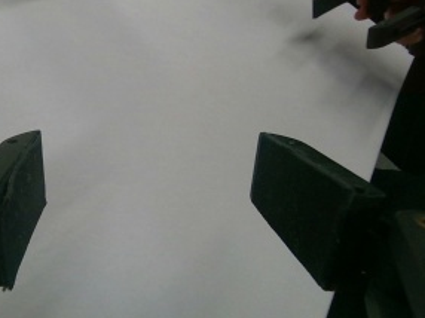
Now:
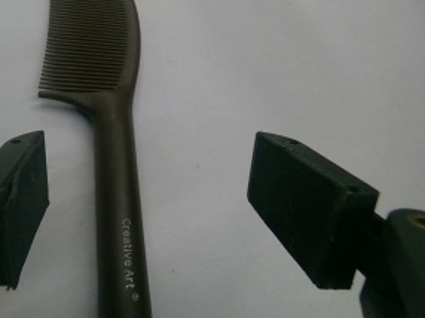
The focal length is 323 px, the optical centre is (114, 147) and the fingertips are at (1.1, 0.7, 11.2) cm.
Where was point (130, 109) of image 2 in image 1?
out of view
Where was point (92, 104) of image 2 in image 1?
out of view
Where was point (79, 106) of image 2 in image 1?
out of view
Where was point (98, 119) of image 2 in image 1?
out of view
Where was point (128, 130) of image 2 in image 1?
out of view
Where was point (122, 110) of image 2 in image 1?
out of view
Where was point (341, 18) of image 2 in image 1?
[158, 21]
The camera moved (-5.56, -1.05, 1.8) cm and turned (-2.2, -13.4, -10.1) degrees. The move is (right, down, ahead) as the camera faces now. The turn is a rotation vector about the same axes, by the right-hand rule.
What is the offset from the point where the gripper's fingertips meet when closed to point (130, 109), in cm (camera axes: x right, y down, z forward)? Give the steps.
Match in image 1: out of view, so can't triangulate
Depth by eye ≈ 15.9 cm
Right of the camera = (x − centre x) × depth ÷ focal length = (130 − 114) × 15.9 ÷ 323 = 0.8 cm
Down from the camera = (y − centre y) × depth ÷ focal length = (109 − 147) × 15.9 ÷ 323 = -1.9 cm
Offset = (right, down, depth) − fingertips = (0.8, -1.9, 15.9) − (1.1, 0.7, 11.2) = (-0.3, -2.6, 4.7) cm
Is that point where the fingertips would close? no
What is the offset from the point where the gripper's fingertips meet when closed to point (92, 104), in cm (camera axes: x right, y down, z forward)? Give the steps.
Match in image 1: out of view, so can't triangulate
Depth by eye ≈ 15.5 cm
Right of the camera = (x − centre x) × depth ÷ focal length = (92 − 114) × 15.5 ÷ 323 = -1.1 cm
Down from the camera = (y − centre y) × depth ÷ focal length = (104 − 147) × 15.5 ÷ 323 = -2.1 cm
Offset = (right, down, depth) − fingertips = (-1.1, -2.1, 15.5) − (1.1, 0.7, 11.2) = (-2.2, -2.8, 4.3) cm
Is that point where the fingertips would close? no
